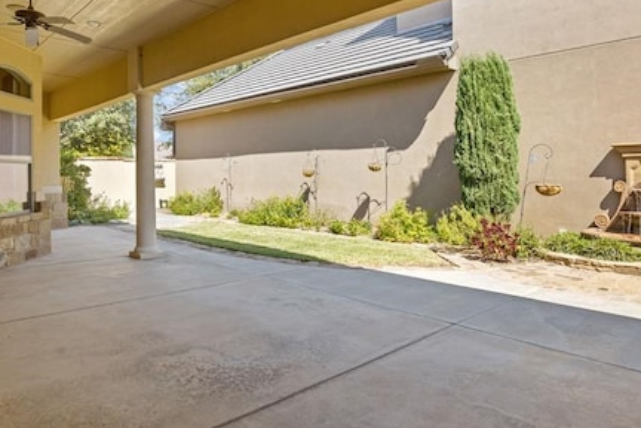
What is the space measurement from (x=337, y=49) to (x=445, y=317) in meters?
9.80

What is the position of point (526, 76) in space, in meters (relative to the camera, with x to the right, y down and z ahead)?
(3.61, -2.44, 8.48)

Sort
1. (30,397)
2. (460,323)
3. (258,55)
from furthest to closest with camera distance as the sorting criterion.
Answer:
(258,55), (460,323), (30,397)

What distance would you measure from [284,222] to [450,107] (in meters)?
4.84

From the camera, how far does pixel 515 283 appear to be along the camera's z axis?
20.0 feet

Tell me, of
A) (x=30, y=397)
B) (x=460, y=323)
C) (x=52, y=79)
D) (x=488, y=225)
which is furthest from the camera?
(x=52, y=79)

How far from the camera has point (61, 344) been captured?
3.69 m

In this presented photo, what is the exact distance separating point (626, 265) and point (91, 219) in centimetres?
1199

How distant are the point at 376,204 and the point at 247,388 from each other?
311 inches

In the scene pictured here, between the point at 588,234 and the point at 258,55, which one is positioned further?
the point at 588,234

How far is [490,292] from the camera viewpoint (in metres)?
5.60

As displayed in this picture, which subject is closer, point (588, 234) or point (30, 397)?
point (30, 397)

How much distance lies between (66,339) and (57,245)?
18.8ft

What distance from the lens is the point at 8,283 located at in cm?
567

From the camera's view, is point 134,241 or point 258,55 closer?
point 258,55

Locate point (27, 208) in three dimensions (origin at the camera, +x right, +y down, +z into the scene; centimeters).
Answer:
(-480, -9, 742)

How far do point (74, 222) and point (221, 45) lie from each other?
9079 millimetres

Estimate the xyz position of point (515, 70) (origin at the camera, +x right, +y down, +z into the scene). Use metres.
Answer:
(3.48, -2.59, 8.59)

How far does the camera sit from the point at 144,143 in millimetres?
7534

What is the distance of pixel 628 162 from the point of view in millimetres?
7509

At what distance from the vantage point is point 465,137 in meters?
8.63

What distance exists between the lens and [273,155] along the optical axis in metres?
12.9

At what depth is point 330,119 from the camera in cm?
1144
